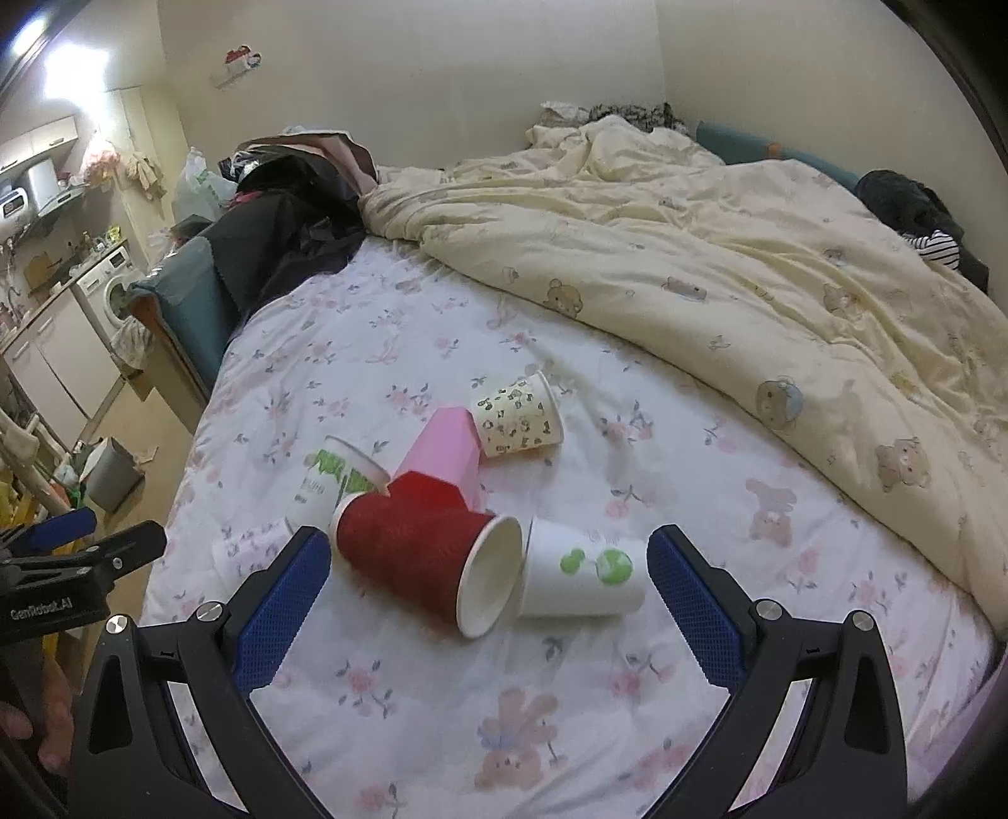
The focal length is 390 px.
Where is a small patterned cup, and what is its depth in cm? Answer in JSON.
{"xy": [519, 422], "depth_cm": 33.0}
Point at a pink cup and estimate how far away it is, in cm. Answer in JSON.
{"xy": [440, 451], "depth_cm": 30.2}
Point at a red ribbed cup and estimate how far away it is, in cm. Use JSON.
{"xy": [428, 555], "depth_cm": 22.3}
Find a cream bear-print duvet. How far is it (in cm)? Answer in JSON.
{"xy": [724, 265], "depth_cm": 42.3}
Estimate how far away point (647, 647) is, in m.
0.220
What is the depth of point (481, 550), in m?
0.224
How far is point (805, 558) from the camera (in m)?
0.217
